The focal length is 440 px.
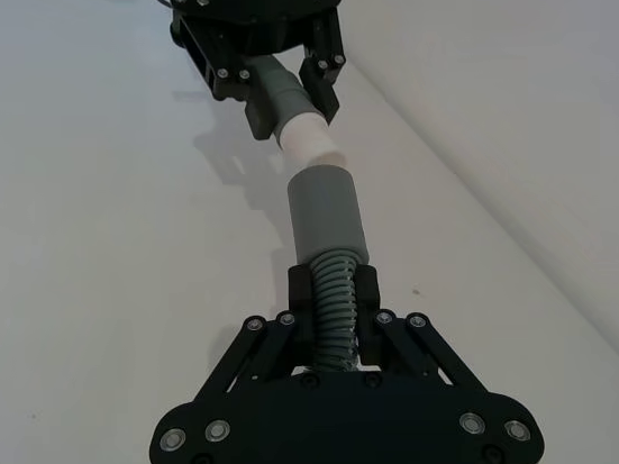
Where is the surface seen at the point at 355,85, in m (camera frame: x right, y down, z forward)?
(0.052, -0.165, 0.497)

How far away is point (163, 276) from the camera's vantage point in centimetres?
26.3

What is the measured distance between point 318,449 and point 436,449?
26 mm

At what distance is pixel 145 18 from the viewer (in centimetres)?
45.9

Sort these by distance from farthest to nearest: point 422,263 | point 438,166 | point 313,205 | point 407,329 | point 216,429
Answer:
point 438,166 → point 422,263 → point 313,205 → point 407,329 → point 216,429

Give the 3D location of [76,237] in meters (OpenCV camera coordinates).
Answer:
(-0.139, 0.003, 0.264)

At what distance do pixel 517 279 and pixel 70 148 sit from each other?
35.3 centimetres

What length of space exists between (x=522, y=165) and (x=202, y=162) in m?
0.304

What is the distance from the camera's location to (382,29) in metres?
0.540

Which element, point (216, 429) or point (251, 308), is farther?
point (251, 308)

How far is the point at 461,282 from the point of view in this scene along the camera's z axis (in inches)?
13.00

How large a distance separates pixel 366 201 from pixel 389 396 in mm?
260

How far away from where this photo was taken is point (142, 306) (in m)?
0.247

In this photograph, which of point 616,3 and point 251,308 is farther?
point 616,3

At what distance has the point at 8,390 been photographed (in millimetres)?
200

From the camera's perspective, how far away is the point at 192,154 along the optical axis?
0.340 metres

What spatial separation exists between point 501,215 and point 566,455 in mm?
220

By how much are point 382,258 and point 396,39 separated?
0.329 meters

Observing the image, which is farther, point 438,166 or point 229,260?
point 438,166

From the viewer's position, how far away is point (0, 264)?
240 mm

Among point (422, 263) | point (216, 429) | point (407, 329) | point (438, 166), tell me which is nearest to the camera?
point (216, 429)

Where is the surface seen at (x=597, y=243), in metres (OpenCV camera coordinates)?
(0.253, 0.010, 0.382)

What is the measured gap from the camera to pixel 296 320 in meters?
0.148
